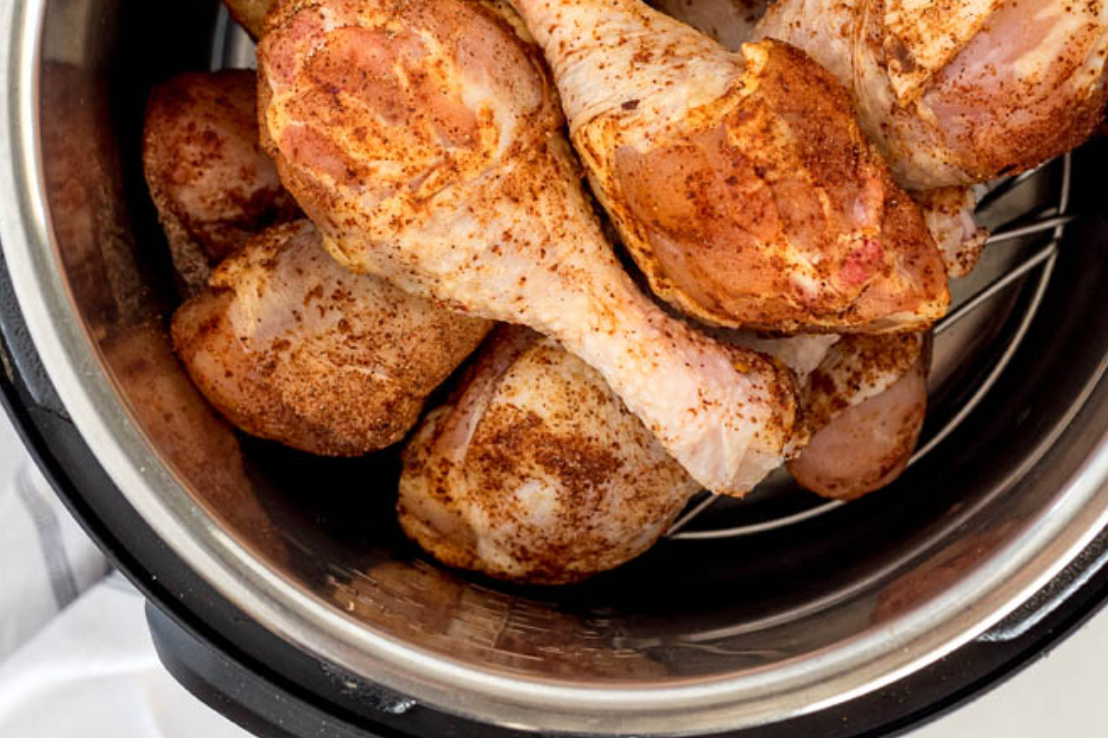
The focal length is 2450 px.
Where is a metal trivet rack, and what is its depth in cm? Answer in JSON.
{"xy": [956, 345], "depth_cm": 54.4}
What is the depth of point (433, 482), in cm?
50.9
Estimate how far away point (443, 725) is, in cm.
47.1
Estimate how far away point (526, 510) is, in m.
0.502
